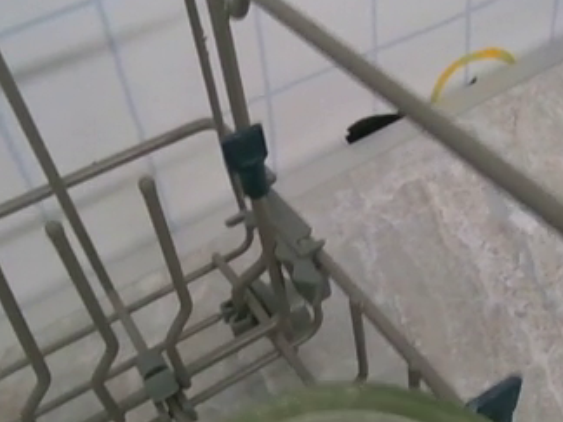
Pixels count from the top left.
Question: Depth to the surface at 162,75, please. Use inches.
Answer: 13.6 inches

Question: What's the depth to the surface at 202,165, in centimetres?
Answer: 38.3 centimetres

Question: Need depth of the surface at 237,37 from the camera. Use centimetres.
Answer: 35.7 centimetres

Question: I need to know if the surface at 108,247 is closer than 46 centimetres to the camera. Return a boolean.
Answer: true

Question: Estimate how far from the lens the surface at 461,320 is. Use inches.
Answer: 11.4 inches

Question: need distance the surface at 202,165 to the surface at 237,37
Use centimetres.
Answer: 7.1 centimetres

